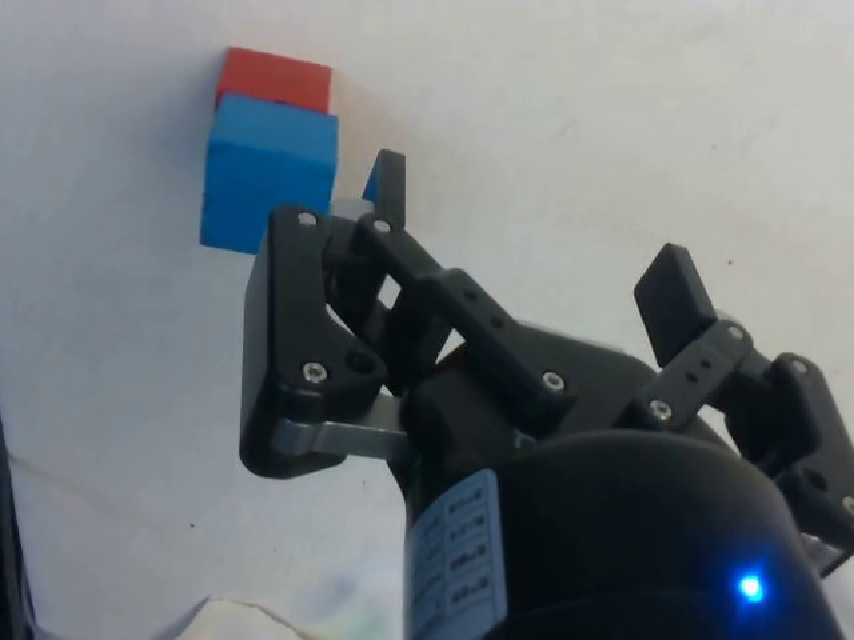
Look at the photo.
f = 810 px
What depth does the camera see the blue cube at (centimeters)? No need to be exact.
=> 32 centimeters
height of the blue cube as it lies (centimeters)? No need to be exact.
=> 10 centimeters
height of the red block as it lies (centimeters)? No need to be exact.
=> 4 centimeters
